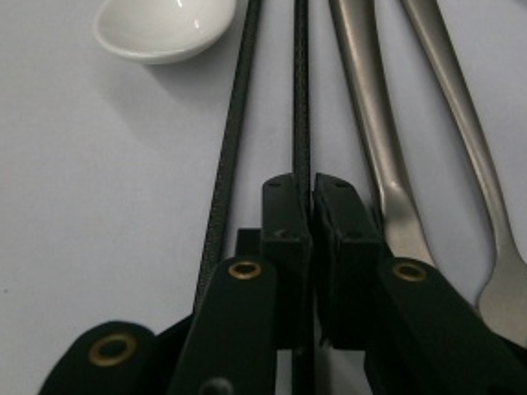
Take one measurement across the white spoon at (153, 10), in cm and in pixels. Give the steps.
Physical span: about 4.2 cm
Edges: (100, 10), (234, 10)
Apparent span = 234 - 100 = 134 px
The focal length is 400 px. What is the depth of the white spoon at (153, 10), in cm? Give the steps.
Depth = focal length * physical span / apparent span = 400 * 4.2 / 134 = 12.5 cm
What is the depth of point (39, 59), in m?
0.137
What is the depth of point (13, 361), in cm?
10.3
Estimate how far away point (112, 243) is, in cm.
11.2
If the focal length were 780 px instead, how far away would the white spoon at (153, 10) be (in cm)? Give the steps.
Depth = focal length * physical span / apparent span = 780 * 4.2 / 134 = 24.4 cm
